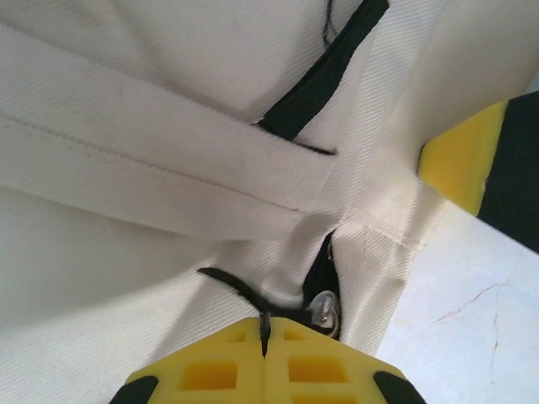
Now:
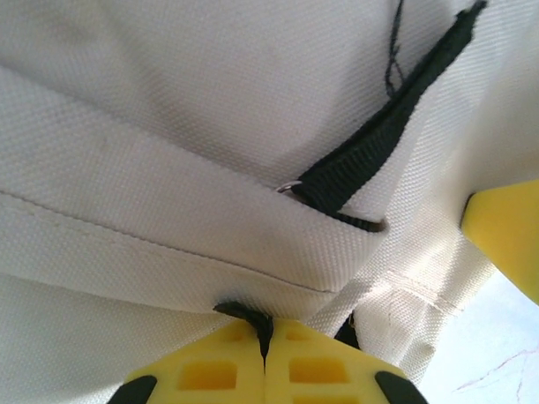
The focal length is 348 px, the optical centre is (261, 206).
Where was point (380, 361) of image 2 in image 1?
on the gripper
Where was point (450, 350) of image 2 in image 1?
[426, 283]
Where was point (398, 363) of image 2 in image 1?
[374, 285]
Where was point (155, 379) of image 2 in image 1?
on the gripper
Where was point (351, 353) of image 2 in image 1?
on the gripper
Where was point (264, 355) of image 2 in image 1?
on the gripper
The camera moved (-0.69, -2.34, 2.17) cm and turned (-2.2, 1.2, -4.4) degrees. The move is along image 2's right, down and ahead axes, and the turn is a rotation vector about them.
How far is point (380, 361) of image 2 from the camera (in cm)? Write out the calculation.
Same point in image 1: it moves with the camera, so can't triangulate
Depth by eye ≈ 6.7 cm
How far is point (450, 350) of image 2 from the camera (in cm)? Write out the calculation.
Same point in image 1: (426, 283)
Lens distortion: small
Corrected for the turn = (426, 283) rotated by (2.2, -1.2, 4.4) degrees = (410, 280)
Disparity in y = 280 - 350 = -70 px
Pixels from centre = 280 - 206 = 74 px
Depth = (focal length * move down - pixels from centre * move ahead) / disparity = (348 * (-2.34) - 74 * 2.17) / (-70) = (-814.32 - 160.58) / (-70) = -974.9 / (-70) = 13.9 cm
